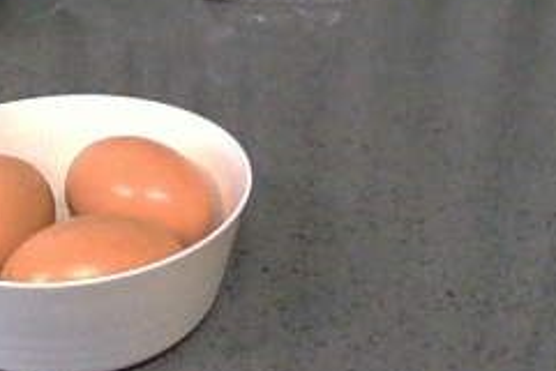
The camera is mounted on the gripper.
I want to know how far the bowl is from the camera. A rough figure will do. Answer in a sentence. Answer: I'd say 26 cm.
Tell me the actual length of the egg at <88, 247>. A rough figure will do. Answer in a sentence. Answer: I'd say 5 cm.
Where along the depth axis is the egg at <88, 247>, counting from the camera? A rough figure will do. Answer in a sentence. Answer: The camera is 26 cm from the egg at <88, 247>.
